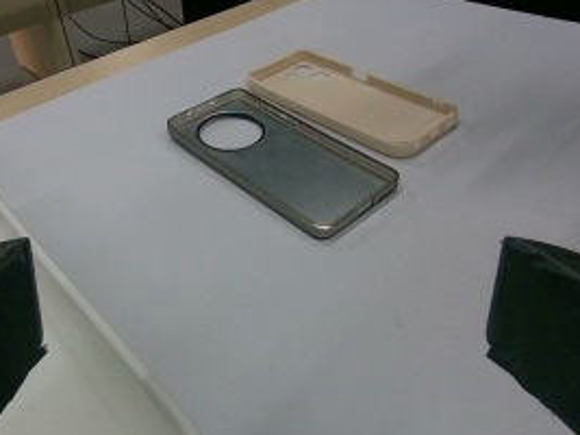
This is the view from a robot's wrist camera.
Find the depth of the point at [46, 403]. Reply in plain English. -> The point at [46, 403] lies at roughly 7.8 inches from the camera.
Find the depth of the point at [385, 420]. Reply in plain English. -> The point at [385, 420] lies at roughly 8.0 inches from the camera.
Find the depth of the point at [494, 81]. Reply in plain English. -> The point at [494, 81] lies at roughly 17.2 inches from the camera.
